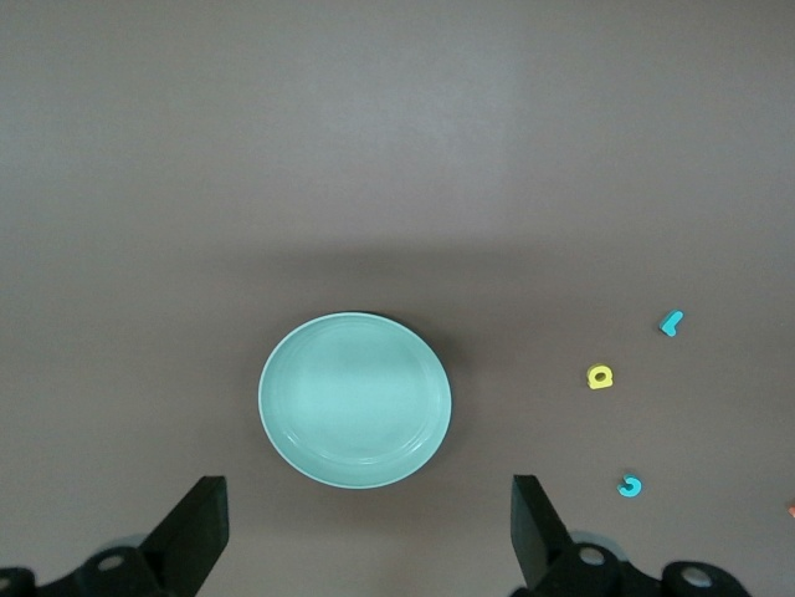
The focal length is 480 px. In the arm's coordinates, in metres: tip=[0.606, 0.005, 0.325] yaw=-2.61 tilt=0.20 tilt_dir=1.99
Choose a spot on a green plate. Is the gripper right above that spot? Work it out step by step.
Green plate: pixel (354, 399)
Where the gripper would land: (398, 272)
Error right in the image ≈ -0.049 m
Error up in the image ≈ -0.136 m
Image right, in the arm's axes = (cos(yaw), sin(yaw)) = (cos(-2.61), sin(-2.61)) = (-0.862, -0.507)
Image up, in the arm's axes = (-sin(yaw), cos(yaw)) = (0.507, -0.862)
Move = error right · image right + error up · image up = -0.049 · (-0.862, -0.507) + (-0.136) · (0.507, -0.862) = (-0.027, 0.142) m
Goal = tip + move = (0.606, 0.005) + (-0.027, 0.142) = (0.579, 0.147) m
Distance to move = √((-0.027)² + 0.142²) = 0.145 m
Lined up (within 0.02 m)? 0.145 ≥ 0.02, so no
